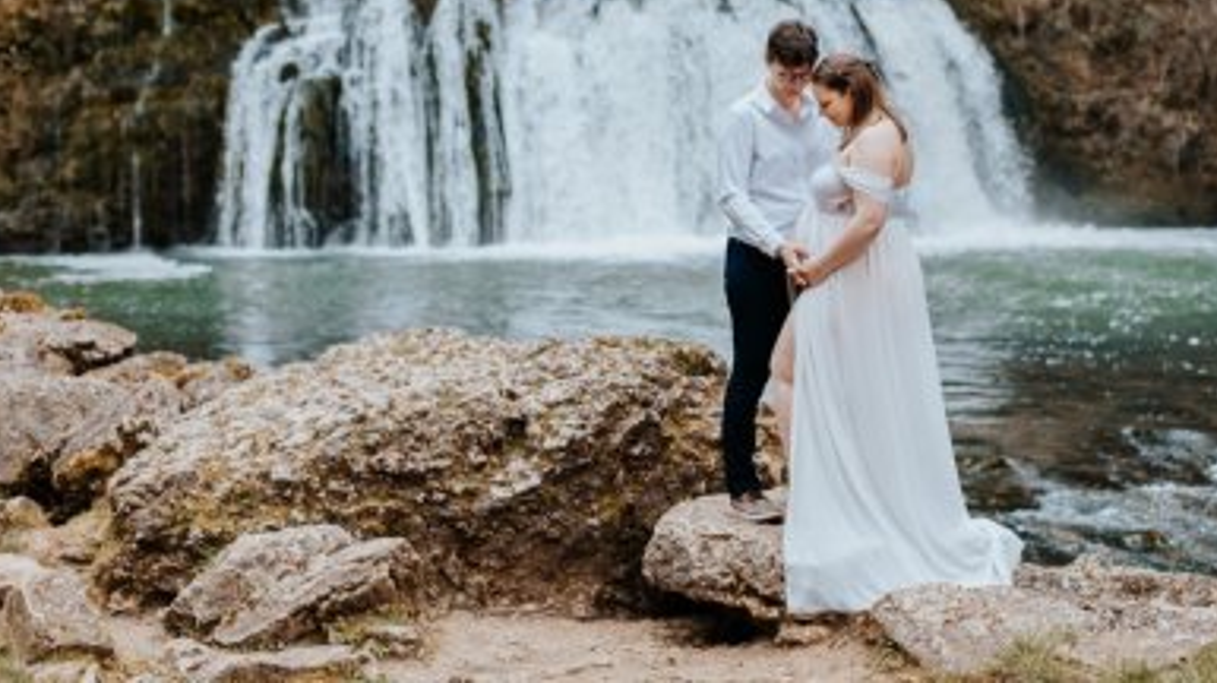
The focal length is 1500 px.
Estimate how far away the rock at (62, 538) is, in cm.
572.3
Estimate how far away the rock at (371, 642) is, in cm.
460.2
